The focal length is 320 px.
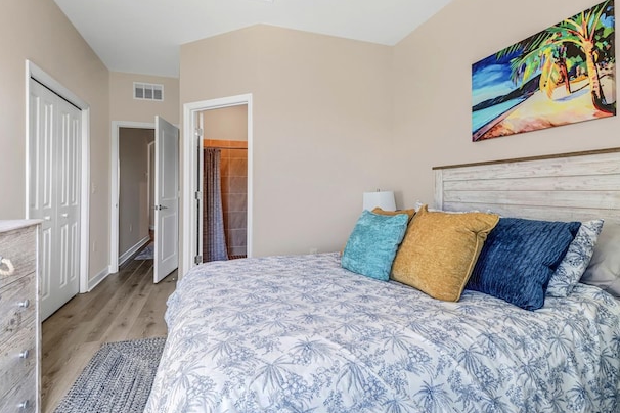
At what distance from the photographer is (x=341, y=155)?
125 inches

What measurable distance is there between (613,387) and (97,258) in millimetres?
4431

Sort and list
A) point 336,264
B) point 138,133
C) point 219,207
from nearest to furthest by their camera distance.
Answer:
1. point 336,264
2. point 219,207
3. point 138,133

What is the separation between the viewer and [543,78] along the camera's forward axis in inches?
72.0

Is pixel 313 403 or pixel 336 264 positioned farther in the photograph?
pixel 336 264

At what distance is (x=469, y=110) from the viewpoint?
2.36 metres

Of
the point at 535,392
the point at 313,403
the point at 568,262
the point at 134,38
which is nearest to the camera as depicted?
the point at 313,403

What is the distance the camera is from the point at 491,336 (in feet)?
3.51

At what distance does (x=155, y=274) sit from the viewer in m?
3.59

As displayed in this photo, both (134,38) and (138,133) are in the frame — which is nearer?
(134,38)

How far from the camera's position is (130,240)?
548 cm

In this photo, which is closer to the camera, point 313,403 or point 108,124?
point 313,403

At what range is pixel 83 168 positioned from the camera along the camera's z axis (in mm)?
3379

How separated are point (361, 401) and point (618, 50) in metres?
1.97

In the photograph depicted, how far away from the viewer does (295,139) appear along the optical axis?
121 inches

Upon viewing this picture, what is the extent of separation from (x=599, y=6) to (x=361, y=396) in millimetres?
2131

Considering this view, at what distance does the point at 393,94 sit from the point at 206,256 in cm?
331

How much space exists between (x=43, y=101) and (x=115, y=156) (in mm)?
1488

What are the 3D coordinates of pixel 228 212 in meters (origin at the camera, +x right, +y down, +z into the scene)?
(-1.23, 0.09, 4.86)

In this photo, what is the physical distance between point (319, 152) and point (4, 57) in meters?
2.31

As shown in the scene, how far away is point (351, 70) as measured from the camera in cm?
318

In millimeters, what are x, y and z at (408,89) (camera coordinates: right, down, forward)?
(941, -1115, 3031)

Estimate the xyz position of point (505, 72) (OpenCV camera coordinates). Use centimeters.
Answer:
(128, -88, 207)
